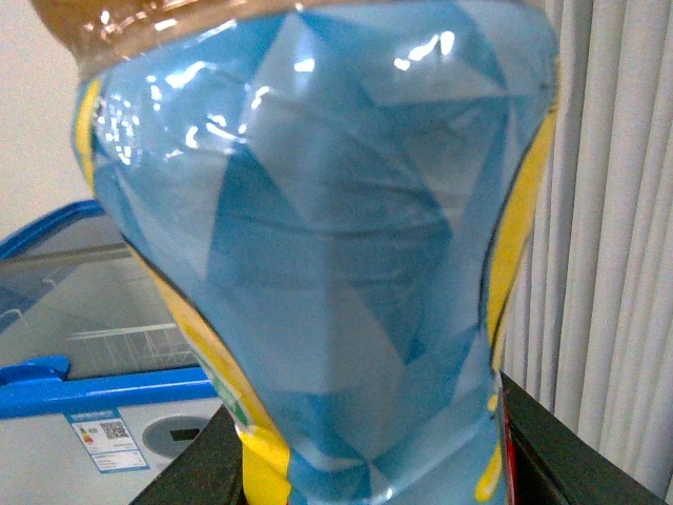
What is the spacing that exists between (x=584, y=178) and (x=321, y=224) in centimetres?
45.6

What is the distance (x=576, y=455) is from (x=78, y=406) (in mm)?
580

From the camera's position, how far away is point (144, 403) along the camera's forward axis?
49.8 centimetres

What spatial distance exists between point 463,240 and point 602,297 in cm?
45.4

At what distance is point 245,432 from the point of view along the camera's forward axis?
0.067 meters

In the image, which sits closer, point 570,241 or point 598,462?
point 598,462

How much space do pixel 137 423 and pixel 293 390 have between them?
0.546 m

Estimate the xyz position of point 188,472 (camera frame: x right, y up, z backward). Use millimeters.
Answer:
(-22, -32, -61)

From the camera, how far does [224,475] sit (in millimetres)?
61

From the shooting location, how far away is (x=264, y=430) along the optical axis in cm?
6.4

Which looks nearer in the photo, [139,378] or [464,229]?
[464,229]

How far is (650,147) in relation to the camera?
35.7cm

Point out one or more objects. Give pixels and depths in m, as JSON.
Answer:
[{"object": "drink", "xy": [337, 241], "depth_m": 0.055}]

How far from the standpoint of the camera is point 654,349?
38.9 cm

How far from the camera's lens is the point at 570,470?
0.202 feet

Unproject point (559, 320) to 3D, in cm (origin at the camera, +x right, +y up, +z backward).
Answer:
(26.6, -7.5, -49.7)

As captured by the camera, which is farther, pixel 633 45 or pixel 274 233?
pixel 633 45

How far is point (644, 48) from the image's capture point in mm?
340
